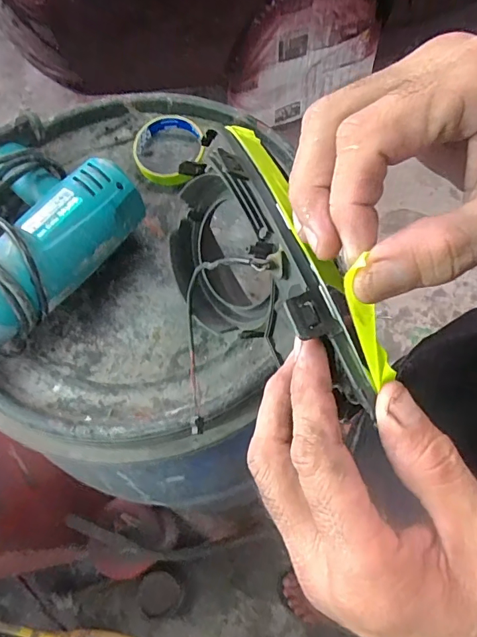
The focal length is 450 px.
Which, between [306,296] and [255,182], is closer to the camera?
[306,296]

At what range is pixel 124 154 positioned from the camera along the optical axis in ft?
1.708

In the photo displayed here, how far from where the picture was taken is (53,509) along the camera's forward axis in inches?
28.17

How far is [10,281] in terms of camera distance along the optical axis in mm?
361

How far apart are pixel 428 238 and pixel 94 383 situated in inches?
13.21

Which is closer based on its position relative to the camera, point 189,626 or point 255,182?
point 255,182

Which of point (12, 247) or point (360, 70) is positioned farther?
point (360, 70)

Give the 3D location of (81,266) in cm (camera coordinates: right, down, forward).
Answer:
(-14.1, -4.7, 40.3)

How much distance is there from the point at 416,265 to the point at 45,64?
139.1cm

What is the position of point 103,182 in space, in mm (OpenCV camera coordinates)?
(-124, -125, 406)

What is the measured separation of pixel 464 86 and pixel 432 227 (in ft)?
0.154

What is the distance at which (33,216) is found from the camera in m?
0.390

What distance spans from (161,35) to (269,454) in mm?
1368

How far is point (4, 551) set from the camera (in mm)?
602

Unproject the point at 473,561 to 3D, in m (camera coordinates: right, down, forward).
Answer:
(0.086, 0.088, 0.166)

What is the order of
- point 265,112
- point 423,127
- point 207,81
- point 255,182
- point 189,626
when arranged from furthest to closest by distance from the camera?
point 265,112, point 207,81, point 189,626, point 255,182, point 423,127

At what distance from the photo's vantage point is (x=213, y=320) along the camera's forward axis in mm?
351

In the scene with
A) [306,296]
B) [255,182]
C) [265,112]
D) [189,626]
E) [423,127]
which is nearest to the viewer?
[423,127]

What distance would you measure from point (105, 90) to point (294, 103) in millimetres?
649

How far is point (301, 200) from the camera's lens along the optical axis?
0.175 meters

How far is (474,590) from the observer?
0.162 metres

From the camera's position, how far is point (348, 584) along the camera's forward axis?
15.7 centimetres

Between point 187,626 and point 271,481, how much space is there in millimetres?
1083
